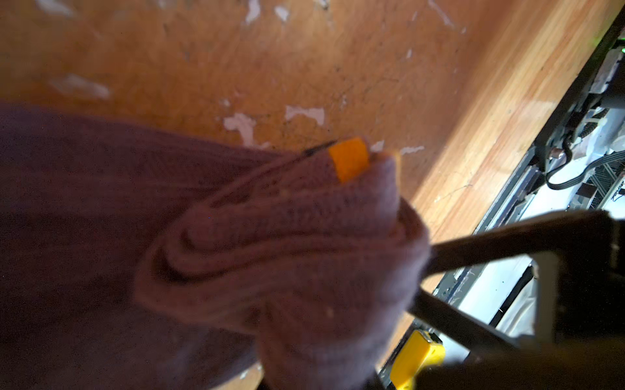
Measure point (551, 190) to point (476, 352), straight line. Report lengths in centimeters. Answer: 36 cm
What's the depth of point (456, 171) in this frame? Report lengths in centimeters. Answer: 14 cm
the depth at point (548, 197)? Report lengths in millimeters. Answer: 314 mm
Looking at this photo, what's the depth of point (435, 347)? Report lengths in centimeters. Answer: 21 cm
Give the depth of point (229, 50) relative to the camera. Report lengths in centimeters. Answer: 5 cm
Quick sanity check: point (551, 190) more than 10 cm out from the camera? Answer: Yes
